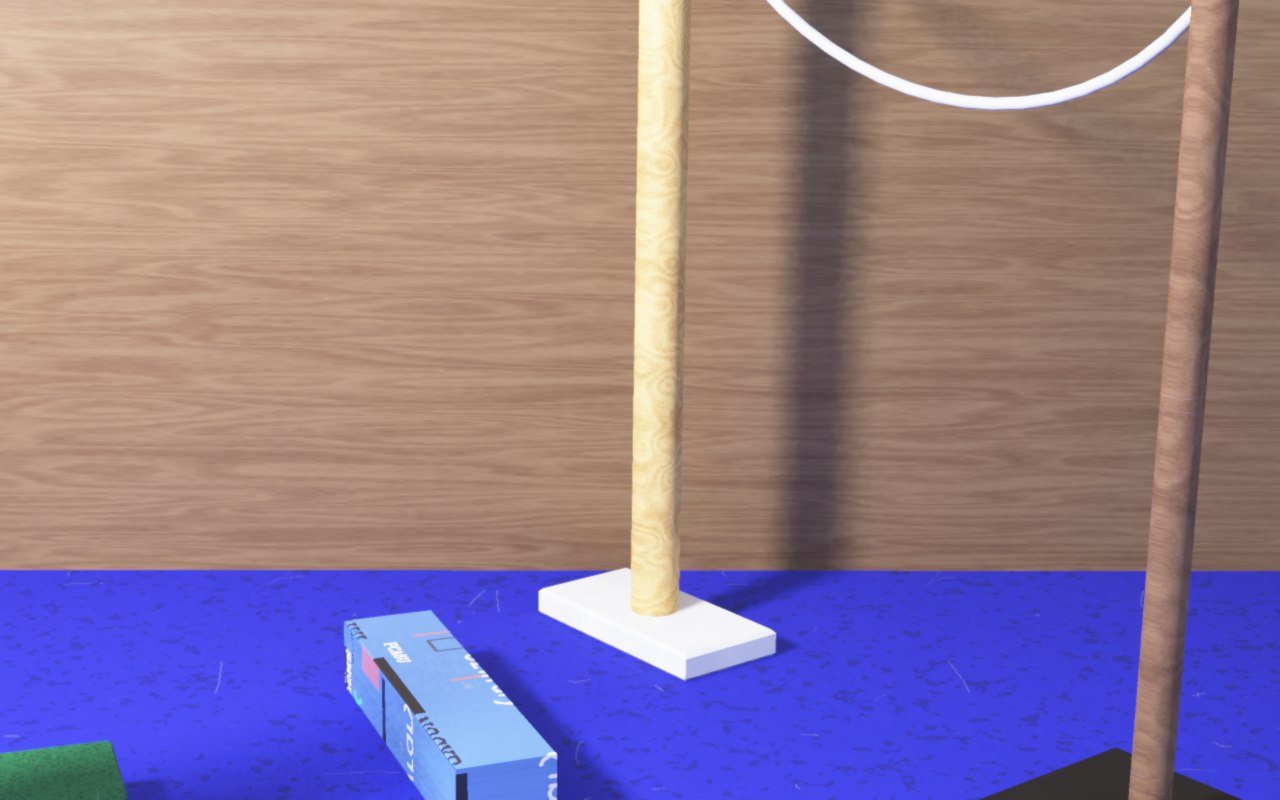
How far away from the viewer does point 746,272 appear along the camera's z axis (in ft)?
4.01

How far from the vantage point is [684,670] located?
1.10m

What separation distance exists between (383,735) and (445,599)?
19.8 centimetres

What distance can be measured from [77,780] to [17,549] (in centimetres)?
36.7

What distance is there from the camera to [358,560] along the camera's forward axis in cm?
125.8

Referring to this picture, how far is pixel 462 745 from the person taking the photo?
933mm

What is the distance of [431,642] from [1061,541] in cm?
41.6

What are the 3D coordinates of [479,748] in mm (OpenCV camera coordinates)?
(-69, 150, 930)

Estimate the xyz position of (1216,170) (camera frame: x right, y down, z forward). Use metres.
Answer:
(0.223, -0.089, 0.835)

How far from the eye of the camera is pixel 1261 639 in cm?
117.2

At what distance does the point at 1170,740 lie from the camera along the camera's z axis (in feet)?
2.94

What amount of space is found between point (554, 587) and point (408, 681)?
7.91 inches

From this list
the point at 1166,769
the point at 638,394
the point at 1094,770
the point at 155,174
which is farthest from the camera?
the point at 155,174

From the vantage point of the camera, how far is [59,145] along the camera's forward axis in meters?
1.19

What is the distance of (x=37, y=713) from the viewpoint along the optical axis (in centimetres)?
105.0

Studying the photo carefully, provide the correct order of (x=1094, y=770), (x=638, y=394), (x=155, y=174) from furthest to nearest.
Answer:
(x=155, y=174), (x=638, y=394), (x=1094, y=770)

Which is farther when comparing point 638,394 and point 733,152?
point 733,152

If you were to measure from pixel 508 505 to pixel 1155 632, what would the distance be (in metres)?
0.47

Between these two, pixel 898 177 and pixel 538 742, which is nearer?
pixel 538 742

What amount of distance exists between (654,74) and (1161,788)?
1.396 ft

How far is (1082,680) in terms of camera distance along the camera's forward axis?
3.646 ft

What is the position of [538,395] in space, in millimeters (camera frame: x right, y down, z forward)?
(-58, -3, 1237)
